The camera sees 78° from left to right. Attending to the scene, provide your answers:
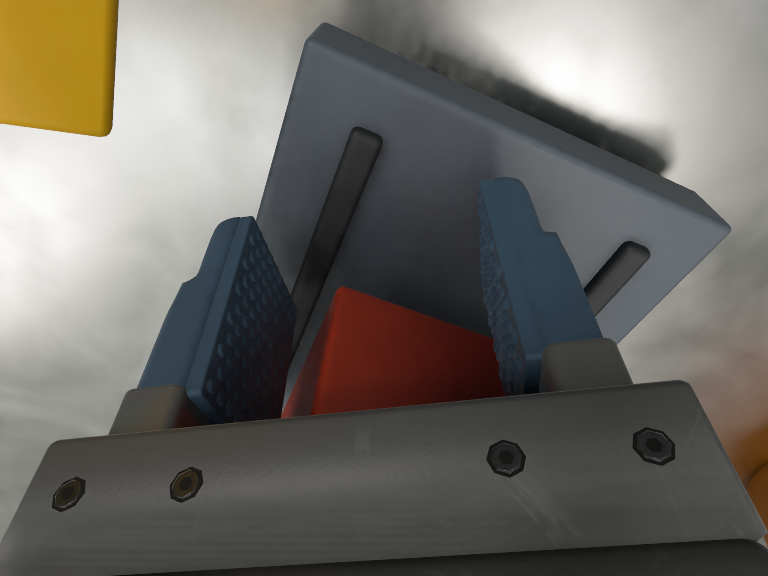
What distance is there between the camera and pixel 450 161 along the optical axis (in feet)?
0.42

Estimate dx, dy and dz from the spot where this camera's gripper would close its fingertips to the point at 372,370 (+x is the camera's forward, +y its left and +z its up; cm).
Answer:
(-2.3, 0.1, -2.8)

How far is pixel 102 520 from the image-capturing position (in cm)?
6.4

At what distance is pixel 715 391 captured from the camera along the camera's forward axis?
232 mm

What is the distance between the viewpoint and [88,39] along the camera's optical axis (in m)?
0.07

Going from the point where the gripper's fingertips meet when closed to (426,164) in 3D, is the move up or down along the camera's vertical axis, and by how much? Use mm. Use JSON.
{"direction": "up", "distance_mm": 24}

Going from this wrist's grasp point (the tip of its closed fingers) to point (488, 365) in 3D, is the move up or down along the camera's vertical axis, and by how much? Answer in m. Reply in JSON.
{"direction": "down", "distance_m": 0.030}

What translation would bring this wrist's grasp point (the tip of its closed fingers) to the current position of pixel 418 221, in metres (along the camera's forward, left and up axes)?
(0.010, -0.012, 0.010)

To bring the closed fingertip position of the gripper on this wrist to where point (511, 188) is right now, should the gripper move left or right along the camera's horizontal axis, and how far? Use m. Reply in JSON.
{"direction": "right", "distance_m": 0.031}

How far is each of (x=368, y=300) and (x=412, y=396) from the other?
1.20 inches

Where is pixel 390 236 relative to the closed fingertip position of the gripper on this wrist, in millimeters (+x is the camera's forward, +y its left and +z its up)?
(13, -4, 6)

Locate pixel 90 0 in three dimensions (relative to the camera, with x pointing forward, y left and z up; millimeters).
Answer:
(69, 42, 41)

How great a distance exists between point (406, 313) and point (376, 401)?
0.107ft

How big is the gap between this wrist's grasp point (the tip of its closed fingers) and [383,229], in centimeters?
1.5

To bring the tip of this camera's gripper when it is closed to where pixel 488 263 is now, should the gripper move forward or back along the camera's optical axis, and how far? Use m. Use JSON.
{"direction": "back", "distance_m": 0.019}

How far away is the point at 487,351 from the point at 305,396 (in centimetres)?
5.1

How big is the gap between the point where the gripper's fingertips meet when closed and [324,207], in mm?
21

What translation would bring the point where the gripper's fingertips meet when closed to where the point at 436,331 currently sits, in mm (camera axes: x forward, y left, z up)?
(-3, -16, -21)

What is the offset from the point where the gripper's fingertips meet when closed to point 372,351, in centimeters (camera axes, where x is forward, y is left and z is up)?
(-1.8, 0.1, -2.5)

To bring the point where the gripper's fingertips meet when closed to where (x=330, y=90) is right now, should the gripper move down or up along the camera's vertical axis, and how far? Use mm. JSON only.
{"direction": "up", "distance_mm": 40}
